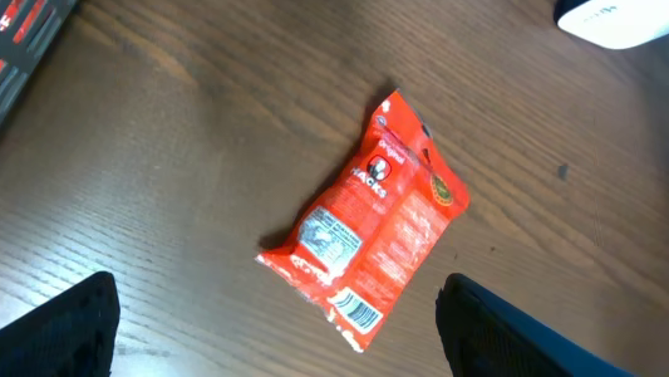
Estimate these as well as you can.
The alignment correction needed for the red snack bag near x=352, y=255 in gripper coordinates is 2 in to the right and 5 in down.
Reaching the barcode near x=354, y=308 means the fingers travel 2 in to the right, 6 in down and 6 in forward.
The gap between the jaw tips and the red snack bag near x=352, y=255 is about 8 in.
